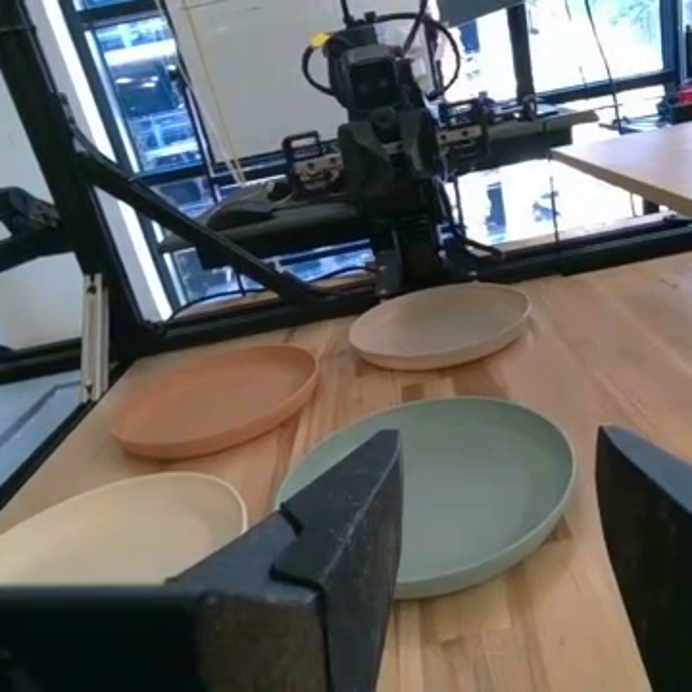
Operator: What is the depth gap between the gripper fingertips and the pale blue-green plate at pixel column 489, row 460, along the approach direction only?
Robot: Approximately 26.8 centimetres
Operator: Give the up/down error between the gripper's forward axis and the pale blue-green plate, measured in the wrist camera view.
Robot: 16.2 centimetres down
